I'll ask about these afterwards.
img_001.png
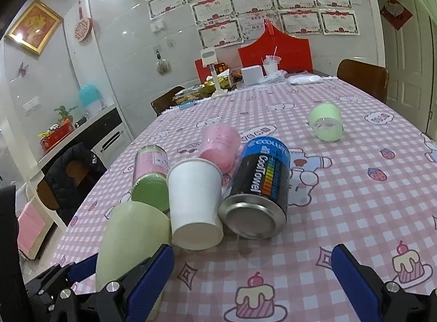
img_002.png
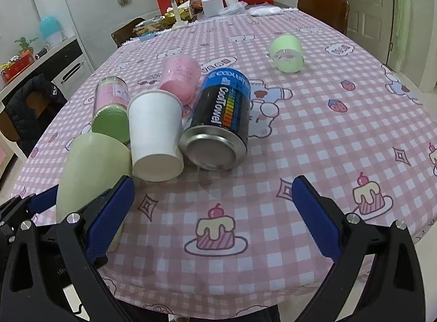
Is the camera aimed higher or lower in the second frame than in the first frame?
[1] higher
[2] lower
2

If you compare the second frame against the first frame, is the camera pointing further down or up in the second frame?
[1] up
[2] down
2

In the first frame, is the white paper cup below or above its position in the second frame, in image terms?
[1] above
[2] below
2

